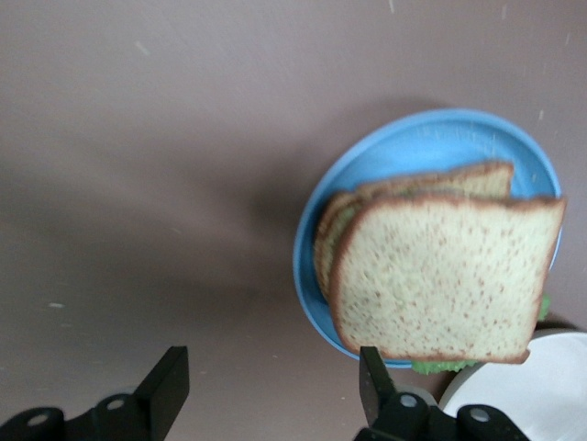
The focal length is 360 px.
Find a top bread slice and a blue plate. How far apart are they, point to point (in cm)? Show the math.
Top bread slice: pixel (438, 275), depth ≈ 20.8 cm
Blue plate: pixel (443, 140), depth ≈ 23.2 cm
Gap across the image ≈ 8.6 cm
Depth gap = 23.2 − 20.8 = 2.4 cm
Total distance = √(gap across the image² + depth gap²) = √(8.6² + 2.4²) = 8.9 cm
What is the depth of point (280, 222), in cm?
24.6
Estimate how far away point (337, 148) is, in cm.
23.2
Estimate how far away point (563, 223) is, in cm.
27.9
